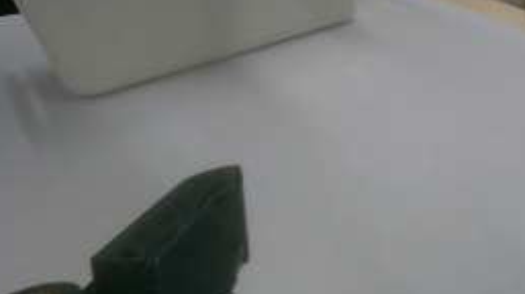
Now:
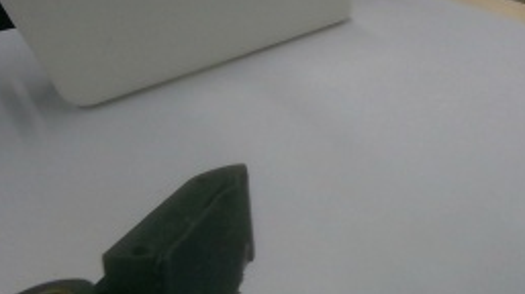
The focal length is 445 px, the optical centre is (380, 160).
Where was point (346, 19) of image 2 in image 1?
[349, 19]
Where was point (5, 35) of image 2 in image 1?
[9, 21]
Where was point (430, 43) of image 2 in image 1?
[432, 46]
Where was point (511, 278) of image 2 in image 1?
[507, 281]
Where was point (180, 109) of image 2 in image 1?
[183, 102]
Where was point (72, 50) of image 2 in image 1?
[77, 39]
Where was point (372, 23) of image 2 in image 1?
[376, 24]
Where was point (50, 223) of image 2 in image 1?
[51, 211]
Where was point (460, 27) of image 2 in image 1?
[462, 31]
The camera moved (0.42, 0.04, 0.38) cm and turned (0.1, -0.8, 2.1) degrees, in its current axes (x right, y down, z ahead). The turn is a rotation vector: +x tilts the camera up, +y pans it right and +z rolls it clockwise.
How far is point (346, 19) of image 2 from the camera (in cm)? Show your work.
Match in image 1: (349, 19)
Lens distortion: small
With the camera's turn undone = (349, 19) rotated by (-0.1, 0.8, -2.1) degrees = (350, 21)
Parallax in x = 350 - 346 = 4 px, too small to triangulate
Depth by eye ≈ 45.5 cm
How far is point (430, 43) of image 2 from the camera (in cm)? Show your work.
Match in image 1: (432, 46)
Lens distortion: small
With the camera's turn undone = (432, 46) rotated by (-0.1, 0.8, -2.1) degrees = (434, 45)
Parallax in x = 434 - 430 = 4 px, too small to triangulate
Depth by eye ≈ 40.8 cm
